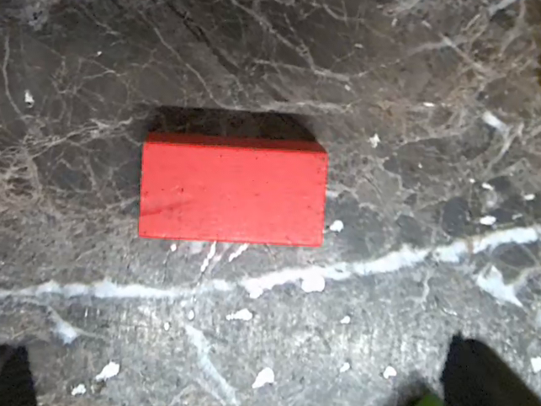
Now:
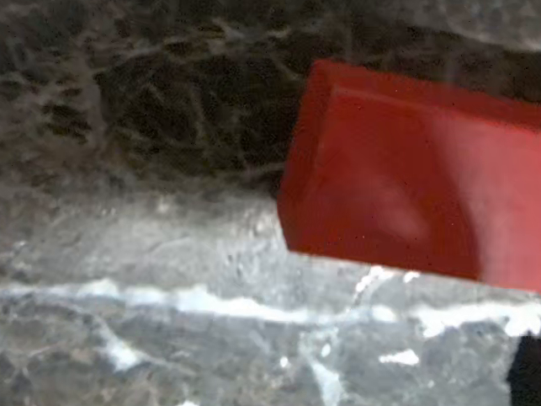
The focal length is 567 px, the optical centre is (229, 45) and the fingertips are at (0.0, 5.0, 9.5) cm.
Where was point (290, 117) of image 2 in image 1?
[139, 167]
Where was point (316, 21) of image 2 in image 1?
[145, 112]
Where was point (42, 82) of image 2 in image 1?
[6, 166]
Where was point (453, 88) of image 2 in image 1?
[226, 137]
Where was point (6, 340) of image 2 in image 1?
out of view
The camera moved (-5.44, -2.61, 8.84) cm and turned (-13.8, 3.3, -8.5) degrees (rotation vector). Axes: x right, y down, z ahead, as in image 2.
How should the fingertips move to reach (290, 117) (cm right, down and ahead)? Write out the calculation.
Match in image 1: (139, 167)
Lens distortion: small
Without the rotation = (139, 167) rotated by (13.8, -3.3, 8.5) degrees = (100, 13)
Parallax in x = 100 - 290 = -190 px
Pixels from centre = 100 - 229 = -129 px
Depth = (focal length · move right - pixels from centre · move ahead) / parallax = (567 · (-5.44) - (-129) · 8.84) / (-190) = (-3084.48 - (-1140.36)) / (-190) = -1944.12 / (-190) = 10.2 cm
Right of the camera = (x - centre x) · depth / focal length = (290 - 229) · 10.2 / 567 = 1.1 cm
Down from the camera = (y - centre y) · depth / focal length = (117 - 45) · 10.2 / 567 = 1.3 cm
Offset = (right, down, depth) - fingertips = (1.1, 1.3, 10.2) - (0.0, 5.0, 9.5) = (1.1, -3.7, 0.7) cm
Between the fingers? no
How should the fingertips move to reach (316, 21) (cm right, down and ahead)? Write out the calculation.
Match in image 1: (145, 112)
Lens distortion: small
Without the rotation = (145, 112) rotated by (13.8, -3.3, 8.5) degrees = (112, -41)
Parallax in x = 112 - 316 = -204 px
Pixels from centre = 112 - 229 = -117 px
Depth = (focal length · move right - pixels from centre · move ahead) / parallax = (567 · (-5.44) - (-117) · 8.84) / (-204) = (-3084.48 - (-1034.28)) / (-204) = -2050.2 / (-204) = 10.0 cm
Right of the camera = (x - centre x) · depth / focal length = (316 - 229) · 10.0 / 567 = 1.5 cm
Down from the camera = (y - centre y) · depth / focal length = (21 - 45) · 10.0 / 567 = -0.4 cm
Offset = (right, down, depth) - fingertips = (1.5, -0.4, 10.0) - (0.0, 5.0, 9.5) = (1.5, -5.4, 0.5) cm
Between the fingers? no
